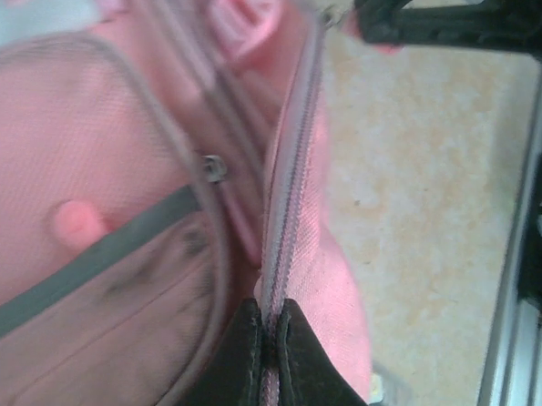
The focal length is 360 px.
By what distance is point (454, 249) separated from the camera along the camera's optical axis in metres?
0.344

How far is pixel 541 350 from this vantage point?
341 millimetres

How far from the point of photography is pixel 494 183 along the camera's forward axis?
0.396m

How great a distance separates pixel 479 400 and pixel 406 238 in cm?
14.3

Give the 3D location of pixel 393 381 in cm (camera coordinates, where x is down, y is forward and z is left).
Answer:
(13.7, 27.7, -9.4)

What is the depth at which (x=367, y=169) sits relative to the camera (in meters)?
0.332

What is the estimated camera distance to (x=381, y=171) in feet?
1.109

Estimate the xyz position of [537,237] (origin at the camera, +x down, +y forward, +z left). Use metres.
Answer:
(0.036, 0.381, -0.281)

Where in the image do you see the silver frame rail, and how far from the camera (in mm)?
[509,294], 351 mm

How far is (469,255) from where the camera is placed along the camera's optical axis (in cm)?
34.9

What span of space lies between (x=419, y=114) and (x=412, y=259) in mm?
162

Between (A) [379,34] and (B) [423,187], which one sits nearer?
(A) [379,34]

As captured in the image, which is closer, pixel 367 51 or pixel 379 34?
pixel 379 34

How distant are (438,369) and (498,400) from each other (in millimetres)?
63

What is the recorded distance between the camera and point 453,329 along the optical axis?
315 mm

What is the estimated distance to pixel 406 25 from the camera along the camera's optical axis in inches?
5.28

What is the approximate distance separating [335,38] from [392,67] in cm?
7.2

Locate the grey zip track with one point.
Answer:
(291, 189)

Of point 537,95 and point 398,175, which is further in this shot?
point 537,95
